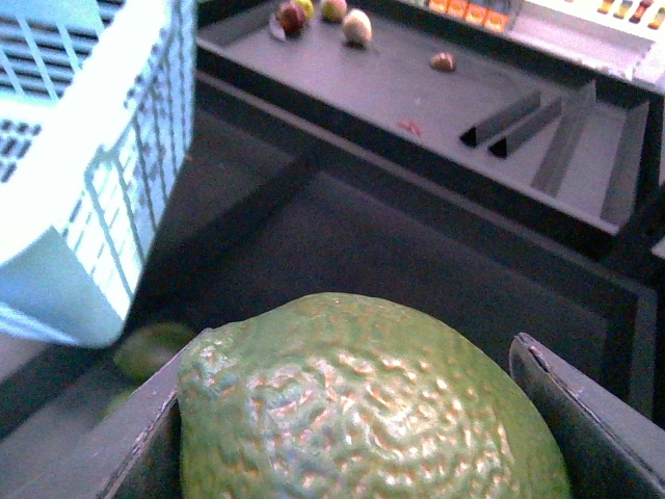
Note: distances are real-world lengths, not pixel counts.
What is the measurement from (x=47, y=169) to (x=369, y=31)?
1195 millimetres

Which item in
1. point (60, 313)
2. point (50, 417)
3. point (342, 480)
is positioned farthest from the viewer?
point (50, 417)

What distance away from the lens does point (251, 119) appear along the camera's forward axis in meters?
0.785

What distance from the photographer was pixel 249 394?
0.064 m

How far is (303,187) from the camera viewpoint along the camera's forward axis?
0.729m

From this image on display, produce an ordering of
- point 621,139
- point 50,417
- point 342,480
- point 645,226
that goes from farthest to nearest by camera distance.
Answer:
point 621,139
point 645,226
point 50,417
point 342,480

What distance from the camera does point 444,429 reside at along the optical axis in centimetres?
6.2

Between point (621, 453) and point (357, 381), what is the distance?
45 millimetres

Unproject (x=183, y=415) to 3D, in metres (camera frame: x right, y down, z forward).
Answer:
(-0.026, 0.028, 0.072)

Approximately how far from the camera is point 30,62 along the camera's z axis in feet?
1.169

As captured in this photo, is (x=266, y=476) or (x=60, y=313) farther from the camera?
(x=60, y=313)

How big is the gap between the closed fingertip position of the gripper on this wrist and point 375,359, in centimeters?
3.4

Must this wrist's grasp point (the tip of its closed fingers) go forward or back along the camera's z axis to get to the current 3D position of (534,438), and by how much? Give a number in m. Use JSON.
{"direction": "back", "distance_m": 0.032}

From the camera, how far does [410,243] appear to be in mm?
678

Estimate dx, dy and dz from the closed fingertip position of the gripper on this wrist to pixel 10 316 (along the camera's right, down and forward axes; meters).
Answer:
(-0.165, 0.008, 0.100)

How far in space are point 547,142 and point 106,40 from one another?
1.015 meters

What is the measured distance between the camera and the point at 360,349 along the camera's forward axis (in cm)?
6.8

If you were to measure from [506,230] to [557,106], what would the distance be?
0.632 metres

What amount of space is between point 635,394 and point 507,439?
570 mm

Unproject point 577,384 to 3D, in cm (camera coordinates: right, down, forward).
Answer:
(4.7, 2.5, 7.9)

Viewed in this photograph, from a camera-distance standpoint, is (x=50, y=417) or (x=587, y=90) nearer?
(x=50, y=417)

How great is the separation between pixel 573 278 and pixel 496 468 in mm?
668

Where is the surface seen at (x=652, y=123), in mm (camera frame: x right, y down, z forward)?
(808, -331, 1035)

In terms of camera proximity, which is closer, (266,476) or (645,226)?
(266,476)

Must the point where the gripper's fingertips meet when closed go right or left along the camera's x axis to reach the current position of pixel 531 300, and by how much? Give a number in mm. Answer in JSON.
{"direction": "right", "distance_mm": 301}

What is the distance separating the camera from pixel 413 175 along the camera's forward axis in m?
0.702

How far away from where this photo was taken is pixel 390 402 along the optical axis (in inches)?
2.47
